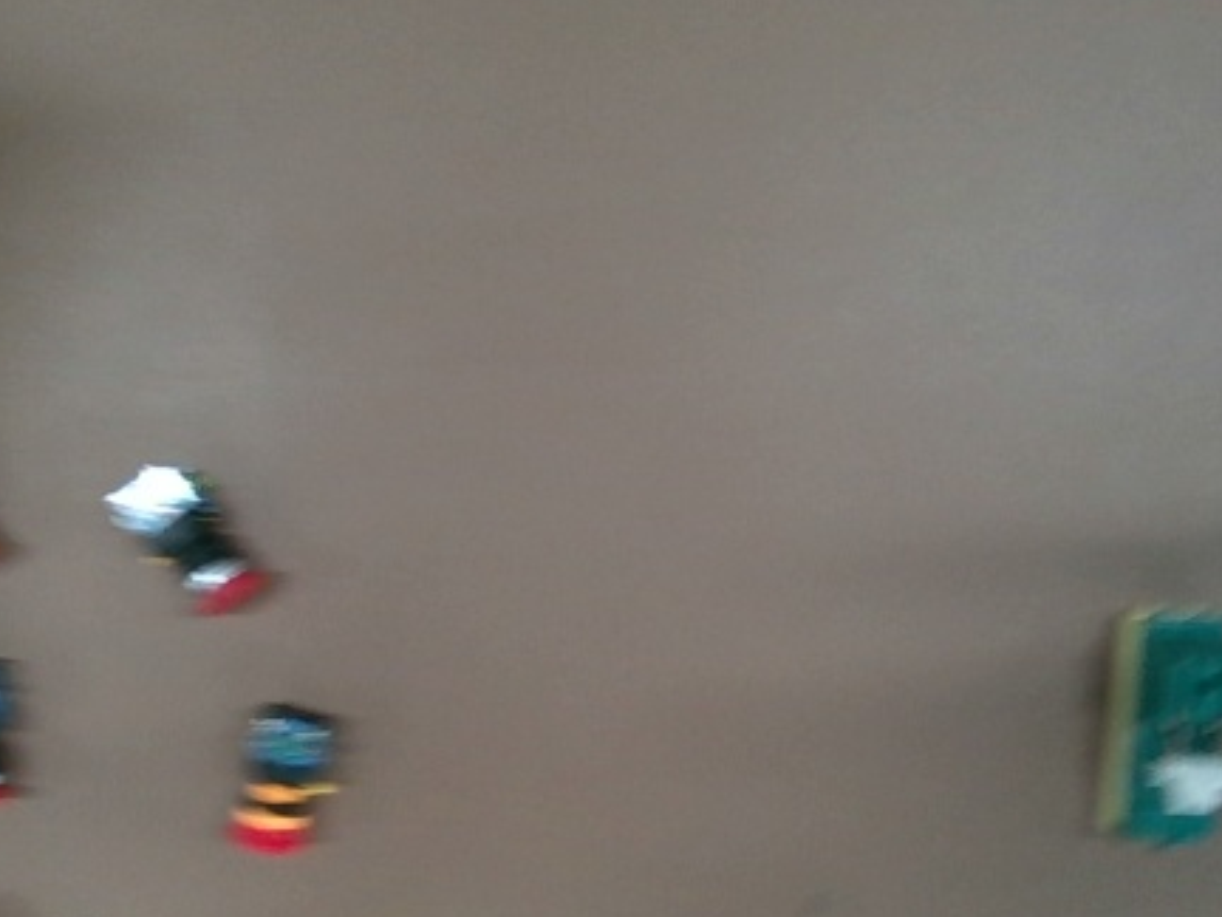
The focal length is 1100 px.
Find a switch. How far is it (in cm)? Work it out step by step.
Pixel: (1178, 725)
Endpoints: (1165, 847), (1186, 610)
Size in pixels = sqrt((1186 - 1165)^2 + (847 - 610)^2) = 238 px
Physical size: about 12.8 cm
Distance = focal length * physical size / size in pixels = 1100 * 12.8 / 238 = 59.2 cm
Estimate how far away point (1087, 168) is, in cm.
56.4
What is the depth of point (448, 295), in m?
0.575
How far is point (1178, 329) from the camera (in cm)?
57.4
